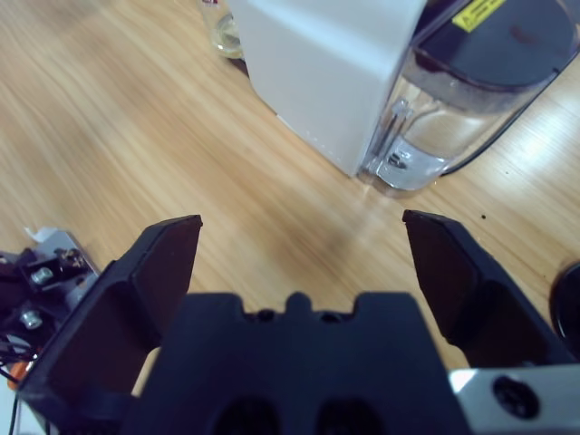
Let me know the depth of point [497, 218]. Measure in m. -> The distance from the camera to point [497, 218] is 0.290 m.
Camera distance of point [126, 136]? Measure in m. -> Relative to the camera, point [126, 136] sits at a depth of 0.335 m.
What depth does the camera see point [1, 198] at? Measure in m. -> In camera coordinates, point [1, 198] has a depth of 0.319 m.
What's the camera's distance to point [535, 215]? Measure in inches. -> The camera is separated from point [535, 215] by 11.4 in.
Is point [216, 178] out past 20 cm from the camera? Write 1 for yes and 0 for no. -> 1
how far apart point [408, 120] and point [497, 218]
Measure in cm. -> Measured in 3D, the distance from point [408, 120] to point [497, 218] is 17.8 cm.
